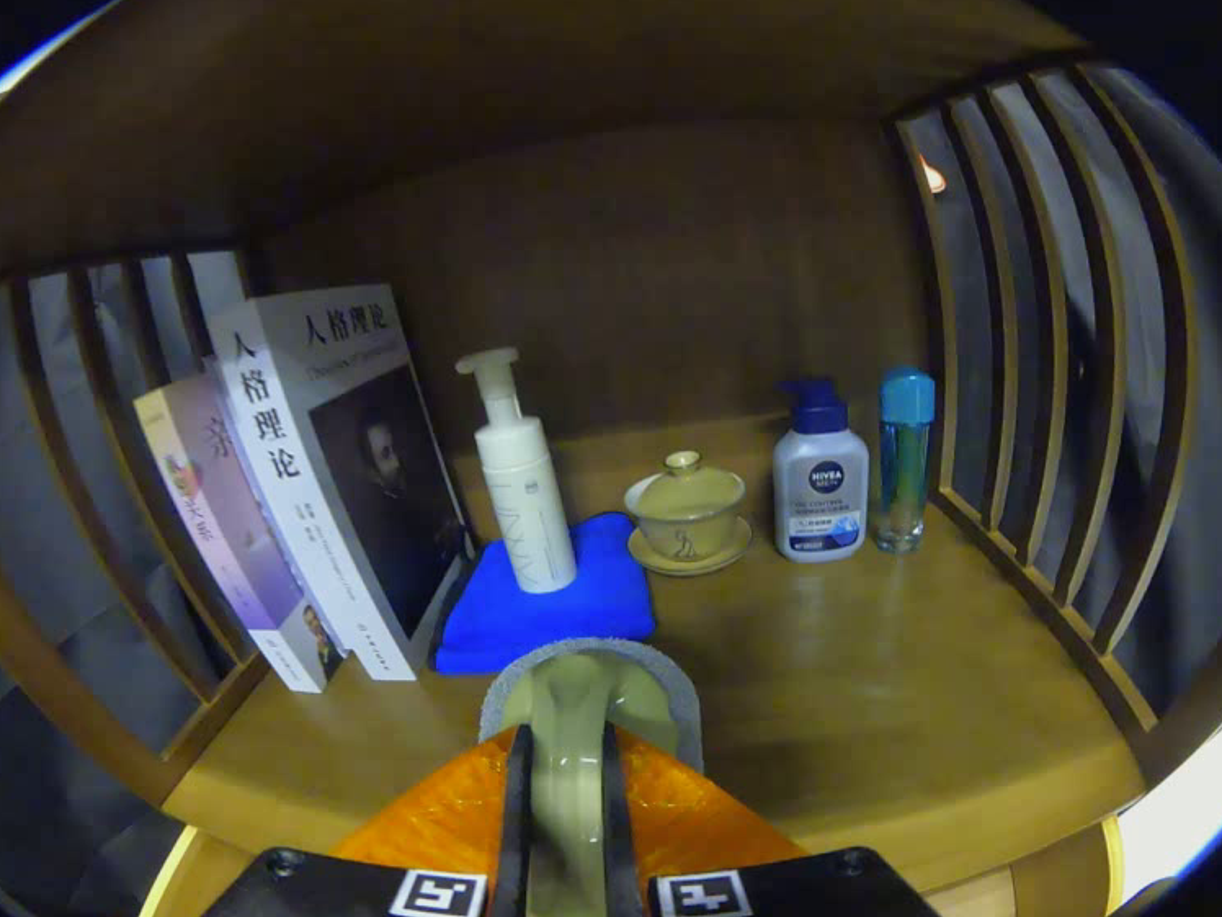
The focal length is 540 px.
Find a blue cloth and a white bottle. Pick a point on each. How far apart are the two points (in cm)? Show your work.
Blue cloth: at (508, 623), depth ~ 31.9 cm
White bottle: at (820, 451), depth ~ 30.5 cm
Gap in the image plane ~ 22.8 cm
Depth gap = 31.9 - 30.5 = 1.4 cm
Total distance = sqrt(gap in the image plane**2 + depth gap**2) = sqrt(22.8**2 + 1.4**2) = 22.8 cm
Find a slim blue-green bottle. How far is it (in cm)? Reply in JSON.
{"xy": [909, 386], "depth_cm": 27.3}
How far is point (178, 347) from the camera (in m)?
0.288
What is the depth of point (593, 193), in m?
0.315
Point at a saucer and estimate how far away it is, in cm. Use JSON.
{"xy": [654, 561], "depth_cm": 36.1}
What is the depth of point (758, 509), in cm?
41.5
